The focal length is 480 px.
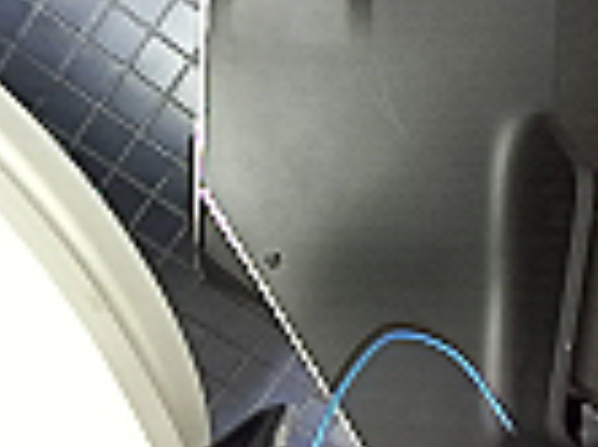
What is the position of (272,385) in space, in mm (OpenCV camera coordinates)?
(-35, 219, 652)

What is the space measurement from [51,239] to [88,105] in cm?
49.7

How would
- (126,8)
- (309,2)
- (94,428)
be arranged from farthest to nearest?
1. (126,8)
2. (309,2)
3. (94,428)

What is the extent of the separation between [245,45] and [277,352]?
44.5 centimetres

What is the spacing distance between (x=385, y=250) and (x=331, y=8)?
15.6 centimetres

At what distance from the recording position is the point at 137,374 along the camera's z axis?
18.3cm

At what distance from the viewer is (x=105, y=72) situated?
2.021 ft

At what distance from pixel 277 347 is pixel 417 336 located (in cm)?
37.4

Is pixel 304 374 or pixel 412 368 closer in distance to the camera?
pixel 412 368

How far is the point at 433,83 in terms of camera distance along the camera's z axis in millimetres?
307

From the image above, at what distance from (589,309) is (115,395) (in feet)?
0.84

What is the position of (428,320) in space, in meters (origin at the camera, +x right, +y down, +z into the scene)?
(0.085, 0.064, 0.307)

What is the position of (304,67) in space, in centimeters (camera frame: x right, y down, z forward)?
(0.4, -9.8, 30.5)

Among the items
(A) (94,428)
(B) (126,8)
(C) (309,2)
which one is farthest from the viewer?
(B) (126,8)

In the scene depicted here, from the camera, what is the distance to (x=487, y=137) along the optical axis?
30.8 cm

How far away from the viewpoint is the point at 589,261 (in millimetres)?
272

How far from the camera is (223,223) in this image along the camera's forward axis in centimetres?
30.6

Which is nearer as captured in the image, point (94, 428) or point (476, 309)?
point (94, 428)

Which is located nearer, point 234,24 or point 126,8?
point 234,24

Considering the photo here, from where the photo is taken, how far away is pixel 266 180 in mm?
306

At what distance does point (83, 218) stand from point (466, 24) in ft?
0.84

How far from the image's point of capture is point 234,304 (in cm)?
63.8

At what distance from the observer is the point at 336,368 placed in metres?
0.31
